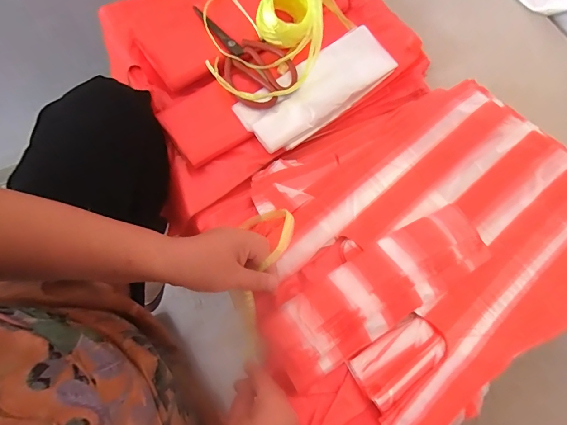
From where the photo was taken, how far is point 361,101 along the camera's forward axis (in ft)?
1.939

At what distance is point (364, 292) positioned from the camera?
436 millimetres

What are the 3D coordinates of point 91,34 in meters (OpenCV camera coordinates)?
(-0.439, -0.407, 0.829)

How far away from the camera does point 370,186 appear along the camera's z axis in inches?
20.29

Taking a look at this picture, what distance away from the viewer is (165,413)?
14.72 inches

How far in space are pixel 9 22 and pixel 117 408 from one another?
81.5cm

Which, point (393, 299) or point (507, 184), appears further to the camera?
point (507, 184)

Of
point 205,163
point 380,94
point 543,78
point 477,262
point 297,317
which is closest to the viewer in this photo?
point 297,317

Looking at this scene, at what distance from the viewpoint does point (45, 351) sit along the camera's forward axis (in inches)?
9.85

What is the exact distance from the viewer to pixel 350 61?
57.3 cm

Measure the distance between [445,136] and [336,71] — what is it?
19.3 centimetres

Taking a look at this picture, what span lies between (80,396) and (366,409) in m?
0.316

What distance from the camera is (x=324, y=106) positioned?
557mm

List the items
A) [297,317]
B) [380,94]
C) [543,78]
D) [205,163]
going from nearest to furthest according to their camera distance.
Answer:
[297,317], [205,163], [380,94], [543,78]

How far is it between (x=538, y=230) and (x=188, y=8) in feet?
2.022

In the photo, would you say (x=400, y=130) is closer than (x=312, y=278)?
No

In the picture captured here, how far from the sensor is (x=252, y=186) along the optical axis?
1.750 ft

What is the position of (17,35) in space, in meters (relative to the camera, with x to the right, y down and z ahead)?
(-0.562, -0.374, 0.767)

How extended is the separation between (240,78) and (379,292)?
38.1 centimetres

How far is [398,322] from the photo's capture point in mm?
462

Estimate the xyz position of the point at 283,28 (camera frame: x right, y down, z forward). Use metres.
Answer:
(-0.001, -0.273, 0.537)

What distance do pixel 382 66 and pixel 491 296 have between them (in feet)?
1.232
